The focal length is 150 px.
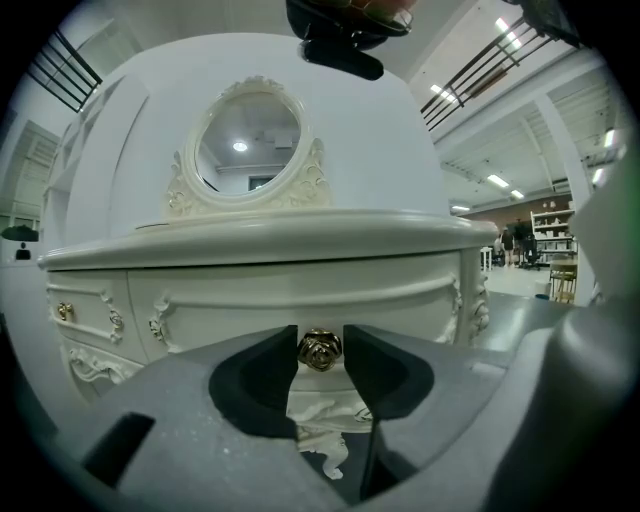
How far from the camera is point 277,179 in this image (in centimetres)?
49.0

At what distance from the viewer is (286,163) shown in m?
0.53

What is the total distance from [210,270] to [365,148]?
0.73 metres

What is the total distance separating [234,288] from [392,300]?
0.417 feet

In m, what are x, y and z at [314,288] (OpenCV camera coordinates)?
(-0.004, 0.026, 0.111)

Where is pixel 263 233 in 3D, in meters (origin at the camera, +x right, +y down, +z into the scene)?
(-0.038, -0.014, 0.099)

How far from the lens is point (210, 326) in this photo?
108 mm

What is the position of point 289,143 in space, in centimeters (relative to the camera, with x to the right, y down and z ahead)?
(-12.3, -45.5, 53.5)

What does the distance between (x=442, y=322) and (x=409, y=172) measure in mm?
746

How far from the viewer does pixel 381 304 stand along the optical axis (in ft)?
0.37

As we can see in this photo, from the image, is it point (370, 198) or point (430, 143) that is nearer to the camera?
point (370, 198)

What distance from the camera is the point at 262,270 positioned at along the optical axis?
110mm

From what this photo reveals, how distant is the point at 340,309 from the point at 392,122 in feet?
3.21

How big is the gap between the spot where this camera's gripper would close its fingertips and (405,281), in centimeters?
7.0

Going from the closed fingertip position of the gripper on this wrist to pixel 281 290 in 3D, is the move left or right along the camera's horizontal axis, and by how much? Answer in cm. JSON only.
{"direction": "left", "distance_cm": 3.7}

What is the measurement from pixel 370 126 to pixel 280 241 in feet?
2.70

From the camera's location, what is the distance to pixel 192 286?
10.7 cm

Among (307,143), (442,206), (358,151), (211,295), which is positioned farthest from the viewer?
(442,206)

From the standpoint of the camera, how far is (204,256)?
101 mm

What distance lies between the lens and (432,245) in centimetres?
11.2

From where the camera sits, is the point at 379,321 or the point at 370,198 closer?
the point at 379,321

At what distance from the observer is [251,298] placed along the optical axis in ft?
0.36

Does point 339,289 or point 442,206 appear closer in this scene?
point 339,289

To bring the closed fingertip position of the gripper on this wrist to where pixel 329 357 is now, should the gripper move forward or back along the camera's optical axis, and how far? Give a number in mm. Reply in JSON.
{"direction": "back", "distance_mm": 19}

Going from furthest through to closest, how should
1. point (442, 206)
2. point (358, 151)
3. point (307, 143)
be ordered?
point (442, 206) > point (358, 151) > point (307, 143)

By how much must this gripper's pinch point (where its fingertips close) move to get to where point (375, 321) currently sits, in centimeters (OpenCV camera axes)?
(3.7, 0.2, 0.2)

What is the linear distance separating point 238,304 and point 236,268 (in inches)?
1.13
